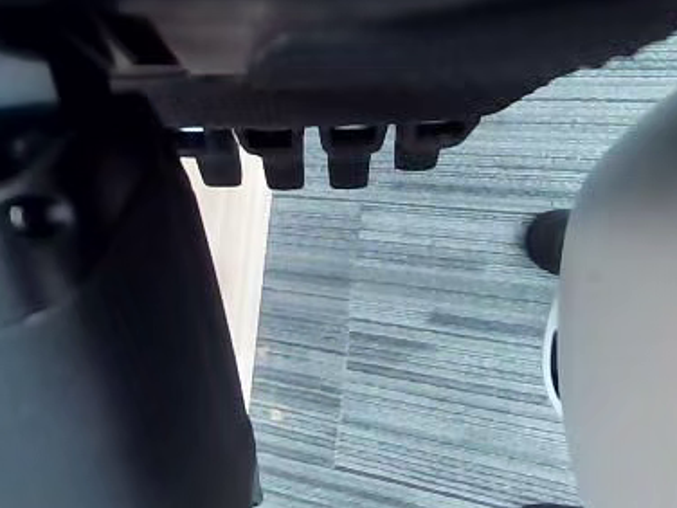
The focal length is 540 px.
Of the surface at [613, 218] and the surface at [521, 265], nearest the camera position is the surface at [613, 218].
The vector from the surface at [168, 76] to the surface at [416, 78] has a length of 0.029 m.
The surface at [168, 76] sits 0.060 m from the camera.
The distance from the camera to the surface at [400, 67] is 0.061 m.
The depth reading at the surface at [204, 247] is 0.070 m.
